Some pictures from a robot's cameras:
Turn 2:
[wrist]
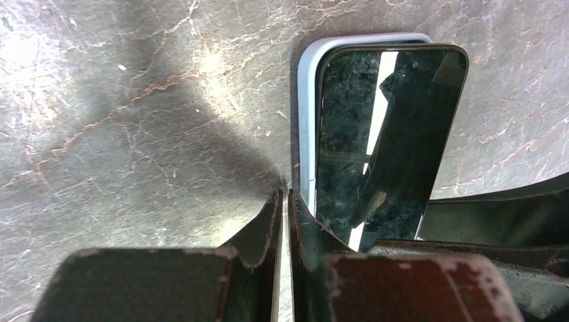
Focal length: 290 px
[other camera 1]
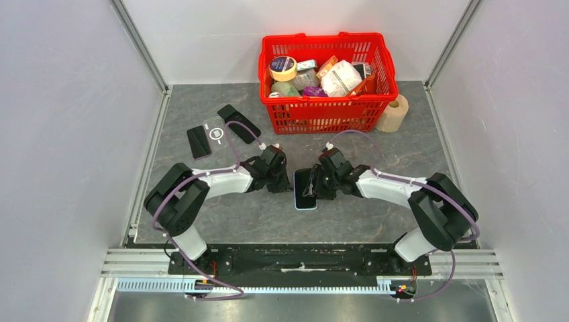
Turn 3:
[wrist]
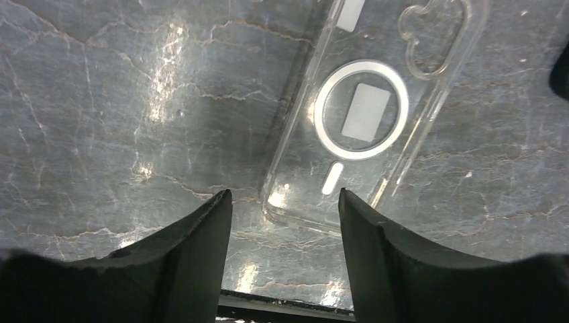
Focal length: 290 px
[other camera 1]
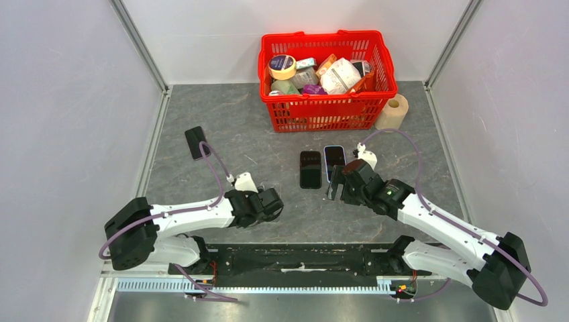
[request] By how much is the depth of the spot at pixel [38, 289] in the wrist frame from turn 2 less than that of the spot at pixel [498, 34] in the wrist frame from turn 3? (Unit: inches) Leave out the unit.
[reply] 1.8
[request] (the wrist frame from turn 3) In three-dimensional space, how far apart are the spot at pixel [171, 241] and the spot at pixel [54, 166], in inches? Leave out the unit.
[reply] 4.3
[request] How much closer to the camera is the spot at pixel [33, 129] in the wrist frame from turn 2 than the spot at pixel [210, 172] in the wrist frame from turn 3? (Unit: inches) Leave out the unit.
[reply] 2.7
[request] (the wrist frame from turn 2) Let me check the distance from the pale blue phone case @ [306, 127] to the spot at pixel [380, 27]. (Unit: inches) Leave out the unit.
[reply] 2.4
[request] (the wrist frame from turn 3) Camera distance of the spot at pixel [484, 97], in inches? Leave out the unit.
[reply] 6.8
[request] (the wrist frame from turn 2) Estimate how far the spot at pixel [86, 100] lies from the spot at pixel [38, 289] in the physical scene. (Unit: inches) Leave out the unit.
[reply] 3.2
